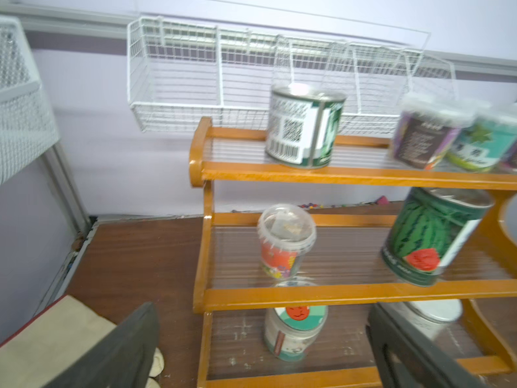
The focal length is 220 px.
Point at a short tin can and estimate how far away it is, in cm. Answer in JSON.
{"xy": [294, 324], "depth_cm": 28.7}
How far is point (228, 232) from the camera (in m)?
0.335
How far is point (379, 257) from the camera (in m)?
0.322
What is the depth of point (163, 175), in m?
0.542
